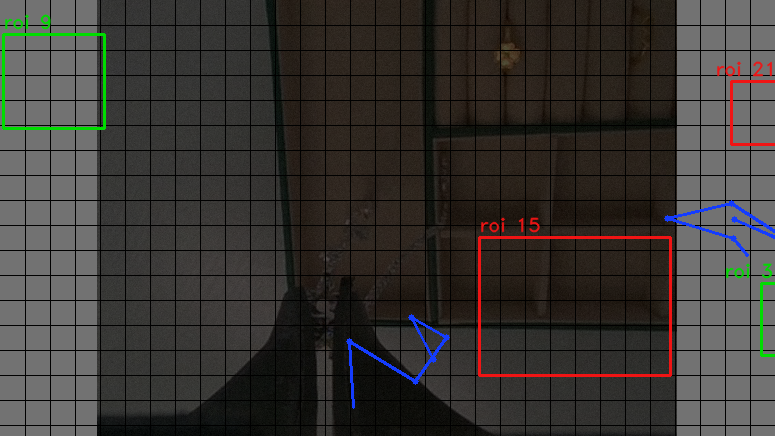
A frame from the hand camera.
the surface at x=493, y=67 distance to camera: 0.24 m
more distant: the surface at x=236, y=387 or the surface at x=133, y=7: the surface at x=133, y=7
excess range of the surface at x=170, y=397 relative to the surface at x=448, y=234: 0.06 m
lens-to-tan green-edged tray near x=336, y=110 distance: 0.27 m
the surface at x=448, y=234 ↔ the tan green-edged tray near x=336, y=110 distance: 0.08 m
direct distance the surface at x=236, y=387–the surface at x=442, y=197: 0.19 m
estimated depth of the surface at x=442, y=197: 0.27 m
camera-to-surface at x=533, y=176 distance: 0.26 m
